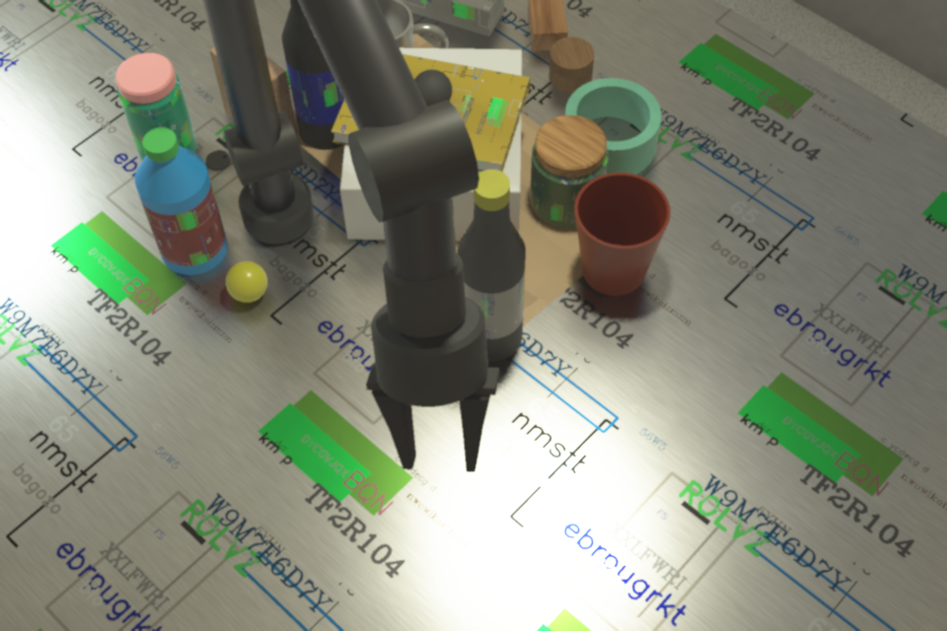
i need the depth for the block seen at (x=546, y=23)
Use m. Answer in JSON.
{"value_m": 1.44}
Tell me the distance between the camera and the ball seen at (x=246, y=281). Use m. Answer in JSON.
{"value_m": 1.24}
What's the range from the camera to the jar seen at (x=154, y=100)? Use m. Answer in JSON.
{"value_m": 1.27}
Between pixel (x=868, y=529) and pixel (x=533, y=64), which is nearer the lens? Answer in JSON.
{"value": "pixel (x=868, y=529)"}
Find the depth of pixel (x=421, y=80). Use m. Answer in JSON.
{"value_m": 1.25}
